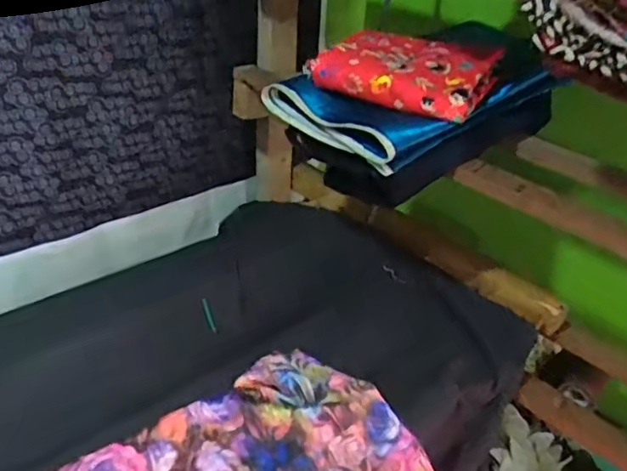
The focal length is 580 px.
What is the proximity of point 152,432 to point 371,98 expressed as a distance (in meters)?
0.444

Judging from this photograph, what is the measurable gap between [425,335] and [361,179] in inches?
8.96

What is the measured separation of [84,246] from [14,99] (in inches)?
10.73

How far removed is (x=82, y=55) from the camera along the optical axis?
844mm

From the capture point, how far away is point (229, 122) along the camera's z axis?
3.483 ft

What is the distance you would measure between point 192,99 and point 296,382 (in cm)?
59.4

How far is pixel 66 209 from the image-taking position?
3.014 ft

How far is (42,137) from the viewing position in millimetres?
847

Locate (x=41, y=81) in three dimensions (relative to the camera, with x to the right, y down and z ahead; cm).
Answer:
(-38.2, -21.6, 81.4)

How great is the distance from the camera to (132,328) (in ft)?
2.585

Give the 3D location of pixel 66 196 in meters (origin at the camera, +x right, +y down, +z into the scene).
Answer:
(-0.387, -0.061, 0.911)

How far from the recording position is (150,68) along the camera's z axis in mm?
934

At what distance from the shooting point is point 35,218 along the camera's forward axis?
2.930 ft

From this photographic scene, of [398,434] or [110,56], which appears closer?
[398,434]

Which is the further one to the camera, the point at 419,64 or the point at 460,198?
the point at 460,198

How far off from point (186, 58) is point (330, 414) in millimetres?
662

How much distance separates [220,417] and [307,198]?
0.618 m

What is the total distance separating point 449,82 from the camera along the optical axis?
68.8 cm

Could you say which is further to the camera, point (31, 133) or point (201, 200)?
point (201, 200)

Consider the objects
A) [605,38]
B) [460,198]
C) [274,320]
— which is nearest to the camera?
[605,38]

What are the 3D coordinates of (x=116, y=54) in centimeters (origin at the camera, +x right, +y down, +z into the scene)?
(-29.8, -27.4, 88.0)

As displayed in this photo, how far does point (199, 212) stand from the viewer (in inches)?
44.81

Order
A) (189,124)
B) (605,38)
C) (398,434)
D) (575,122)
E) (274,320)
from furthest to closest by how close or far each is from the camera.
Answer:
(575,122), (189,124), (274,320), (398,434), (605,38)
